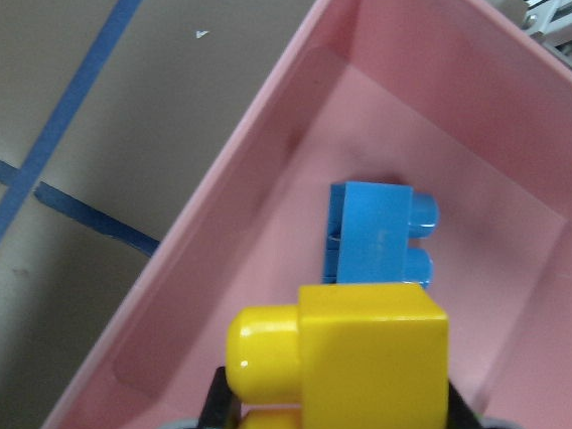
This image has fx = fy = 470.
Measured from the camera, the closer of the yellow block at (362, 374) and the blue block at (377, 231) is the yellow block.
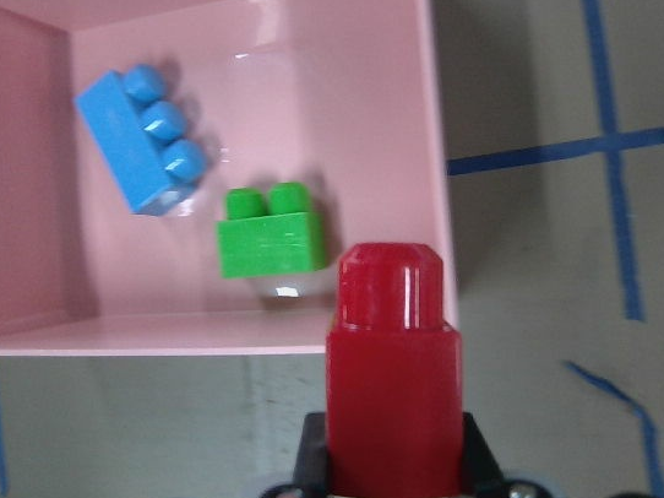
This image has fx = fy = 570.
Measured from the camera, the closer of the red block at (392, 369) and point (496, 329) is the red block at (392, 369).
